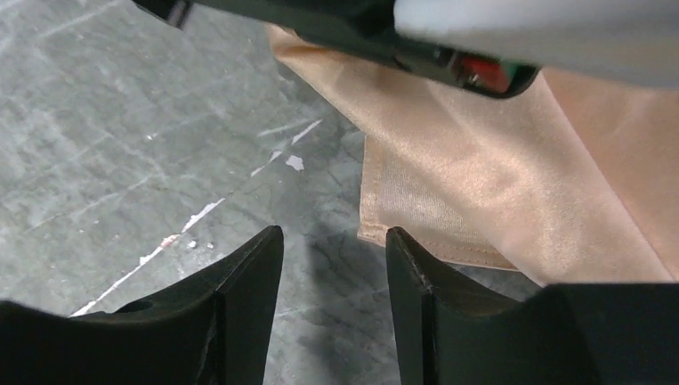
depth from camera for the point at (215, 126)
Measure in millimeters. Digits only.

188

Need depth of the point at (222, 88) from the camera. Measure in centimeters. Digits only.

19.1

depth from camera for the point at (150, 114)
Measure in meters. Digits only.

0.195

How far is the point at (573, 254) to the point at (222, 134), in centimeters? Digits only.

15.9

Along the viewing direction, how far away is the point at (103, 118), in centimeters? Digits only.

19.9

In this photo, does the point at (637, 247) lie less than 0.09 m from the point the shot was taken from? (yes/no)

No.

